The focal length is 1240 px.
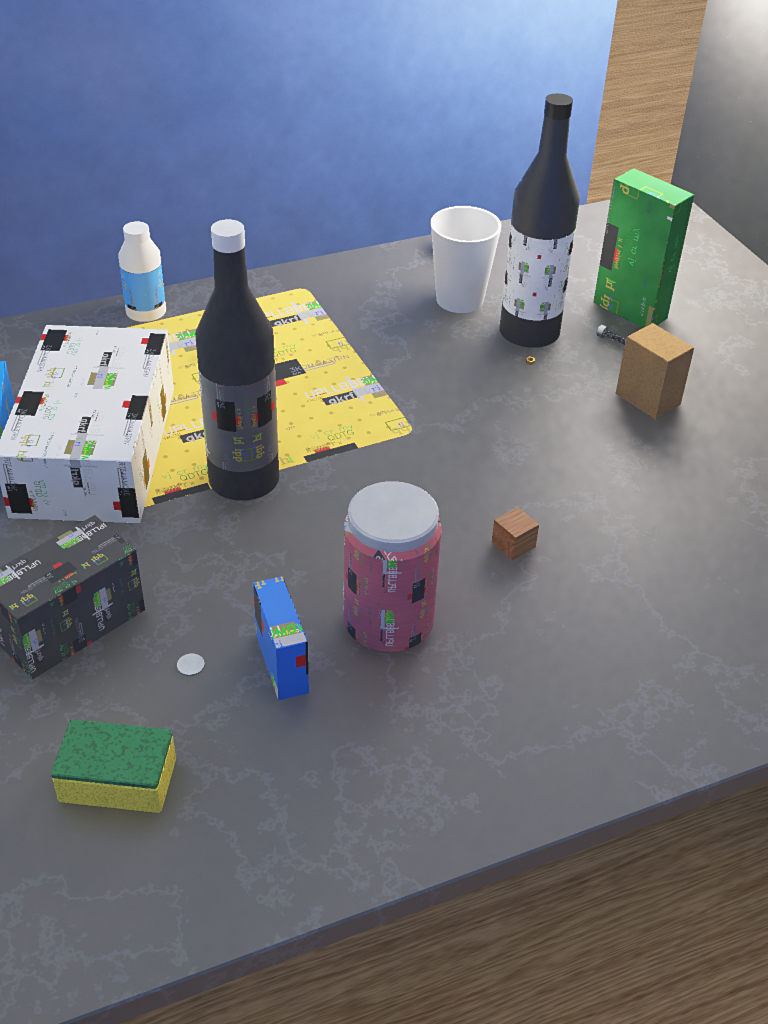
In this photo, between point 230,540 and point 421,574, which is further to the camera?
point 230,540

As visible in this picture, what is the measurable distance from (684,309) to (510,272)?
26.6cm

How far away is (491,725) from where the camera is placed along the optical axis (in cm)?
109.9

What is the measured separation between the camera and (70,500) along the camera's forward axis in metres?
1.256

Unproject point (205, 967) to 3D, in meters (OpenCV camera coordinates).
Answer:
(-0.133, 0.340, 0.926)

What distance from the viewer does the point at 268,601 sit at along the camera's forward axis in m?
1.104

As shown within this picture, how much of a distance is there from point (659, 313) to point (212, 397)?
2.056 feet

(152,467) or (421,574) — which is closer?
(421,574)

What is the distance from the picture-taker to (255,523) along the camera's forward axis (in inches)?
50.44

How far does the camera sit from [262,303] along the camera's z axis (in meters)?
1.580

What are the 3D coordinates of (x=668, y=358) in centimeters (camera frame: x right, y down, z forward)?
(31.5, -17.0, 137.5)

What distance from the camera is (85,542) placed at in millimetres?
1138

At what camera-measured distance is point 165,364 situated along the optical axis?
1.383m

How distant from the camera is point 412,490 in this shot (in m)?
1.107

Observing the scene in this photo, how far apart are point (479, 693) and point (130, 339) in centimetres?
56.5

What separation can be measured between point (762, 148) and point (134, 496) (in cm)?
96.0

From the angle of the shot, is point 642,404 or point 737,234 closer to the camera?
point 642,404
